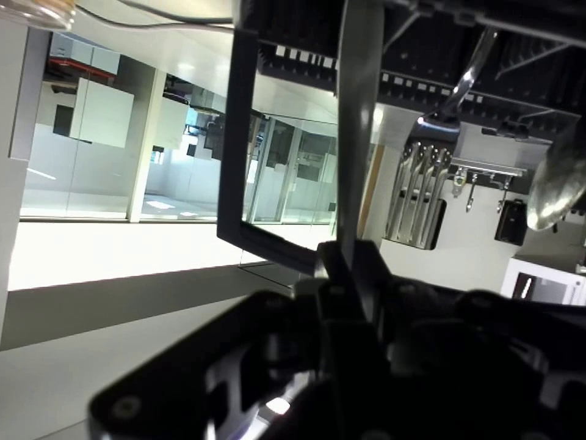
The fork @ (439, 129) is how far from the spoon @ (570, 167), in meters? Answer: The Euclidean distance from the spoon @ (570, 167) to the fork @ (439, 129) measures 0.06 m.
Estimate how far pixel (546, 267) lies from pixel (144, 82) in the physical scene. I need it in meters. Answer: From pixel (144, 82) to pixel (546, 267) it is 4.36 m.
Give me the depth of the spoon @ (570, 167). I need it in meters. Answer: Seen from the camera, the spoon @ (570, 167) lies at a depth of 0.20 m.
